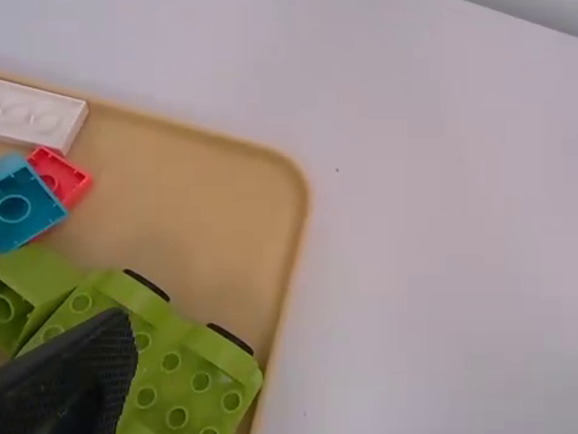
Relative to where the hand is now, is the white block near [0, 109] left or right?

left

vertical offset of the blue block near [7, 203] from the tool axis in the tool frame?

3.7 centimeters down

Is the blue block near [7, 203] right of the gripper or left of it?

left

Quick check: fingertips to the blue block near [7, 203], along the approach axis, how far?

11.2 centimeters

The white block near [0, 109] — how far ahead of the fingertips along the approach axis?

16.8 centimeters

